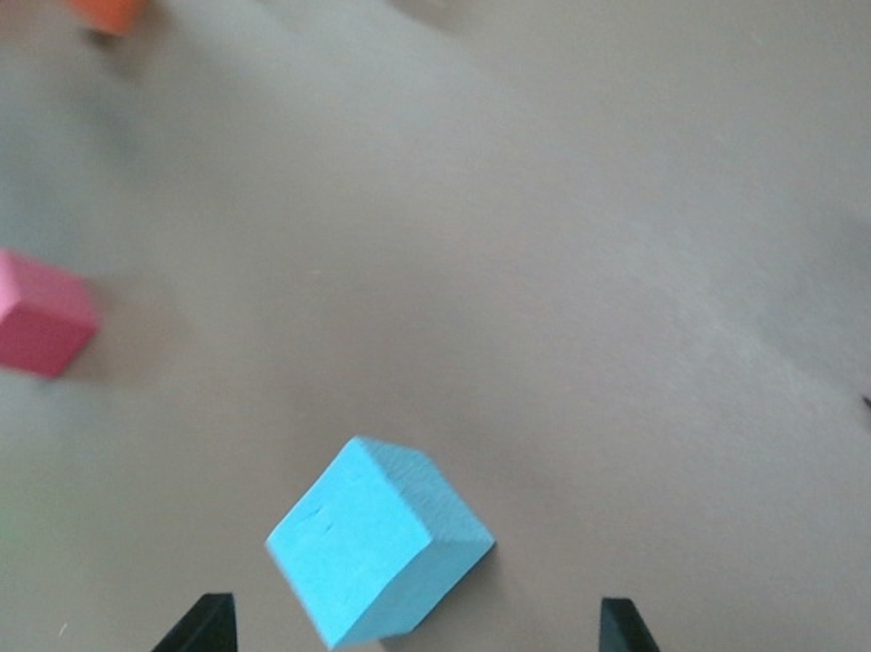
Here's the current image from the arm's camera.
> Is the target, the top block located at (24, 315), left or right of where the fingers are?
Left
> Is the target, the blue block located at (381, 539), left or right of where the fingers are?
Left
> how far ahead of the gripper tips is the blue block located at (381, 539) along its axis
0.078 meters
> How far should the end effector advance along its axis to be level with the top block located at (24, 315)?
0.264 meters
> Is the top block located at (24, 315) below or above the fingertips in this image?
Above
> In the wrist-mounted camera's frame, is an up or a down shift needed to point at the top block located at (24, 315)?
Up
